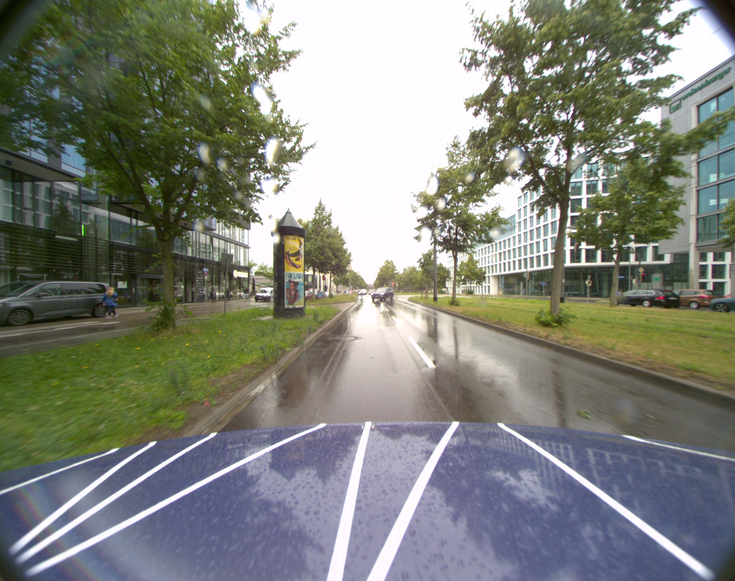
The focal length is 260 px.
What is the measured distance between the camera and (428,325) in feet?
35.3

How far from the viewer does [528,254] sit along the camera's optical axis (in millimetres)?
66301

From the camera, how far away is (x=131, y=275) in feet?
68.1

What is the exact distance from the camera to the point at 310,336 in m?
8.51

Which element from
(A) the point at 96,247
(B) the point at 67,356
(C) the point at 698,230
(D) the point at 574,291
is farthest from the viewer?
(D) the point at 574,291

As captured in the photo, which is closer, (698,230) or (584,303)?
(584,303)

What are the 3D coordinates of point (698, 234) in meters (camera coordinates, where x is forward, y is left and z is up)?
(32.15, -41.07, 7.31)

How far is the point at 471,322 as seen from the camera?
10897 mm

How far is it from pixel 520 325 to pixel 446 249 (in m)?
9.79

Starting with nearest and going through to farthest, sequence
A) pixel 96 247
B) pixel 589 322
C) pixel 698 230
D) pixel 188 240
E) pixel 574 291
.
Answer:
pixel 188 240 < pixel 589 322 < pixel 96 247 < pixel 698 230 < pixel 574 291

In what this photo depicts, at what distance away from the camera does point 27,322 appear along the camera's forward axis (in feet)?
35.3

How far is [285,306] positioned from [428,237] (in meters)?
11.0

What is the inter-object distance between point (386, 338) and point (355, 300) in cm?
2388

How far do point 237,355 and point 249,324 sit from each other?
5334mm

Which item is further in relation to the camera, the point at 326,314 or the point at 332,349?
the point at 326,314

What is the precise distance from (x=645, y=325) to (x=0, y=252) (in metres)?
30.2

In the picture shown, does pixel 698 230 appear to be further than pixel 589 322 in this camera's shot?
Yes

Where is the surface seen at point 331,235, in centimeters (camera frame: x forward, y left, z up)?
(2765, 395, 622)

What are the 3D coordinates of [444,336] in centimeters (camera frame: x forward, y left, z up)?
(862, -251, -142)

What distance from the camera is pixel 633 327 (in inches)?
359

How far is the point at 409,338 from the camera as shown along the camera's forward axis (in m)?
8.30

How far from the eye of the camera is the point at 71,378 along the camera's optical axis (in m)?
4.39

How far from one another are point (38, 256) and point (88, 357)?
1708cm
